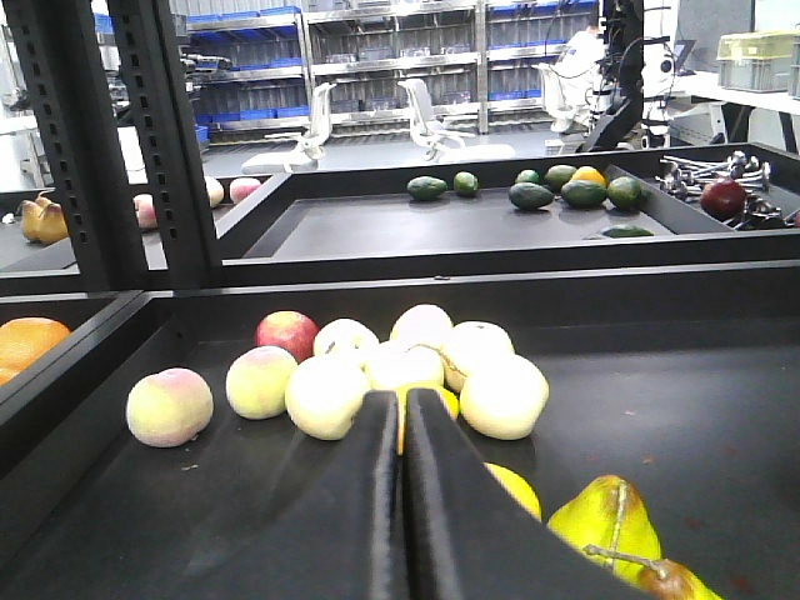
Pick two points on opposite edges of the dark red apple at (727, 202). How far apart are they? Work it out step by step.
Physical size ≈ 7.3 cm
Opposite edges: (709, 184), (738, 213)
Size in pixels = √((738 − 709)² + (213 − 184)²) = 41 px
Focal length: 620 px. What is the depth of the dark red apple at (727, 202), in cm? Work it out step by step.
Depth = focal length × physical size ÷ size in pixels = 620 × 7.3 ÷ 41 = 110.4 cm
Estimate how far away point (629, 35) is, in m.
2.23
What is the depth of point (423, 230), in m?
1.25
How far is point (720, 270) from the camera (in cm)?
76.5
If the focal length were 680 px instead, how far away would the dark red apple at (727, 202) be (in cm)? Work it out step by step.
Depth = focal length × physical size ÷ size in pixels = 680 × 7.3 ÷ 41 = 121.1 cm
